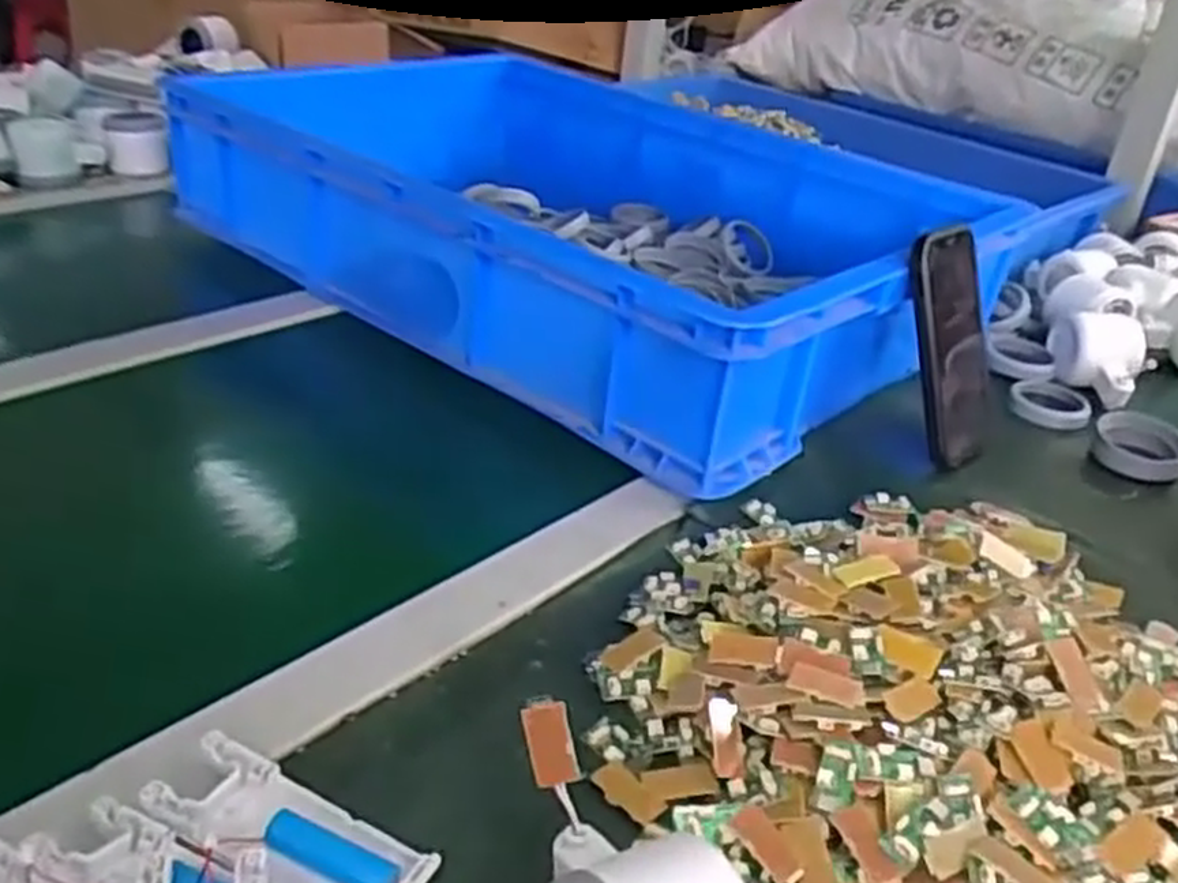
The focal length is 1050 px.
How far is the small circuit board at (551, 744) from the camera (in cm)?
36.2
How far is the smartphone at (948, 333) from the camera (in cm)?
67.8
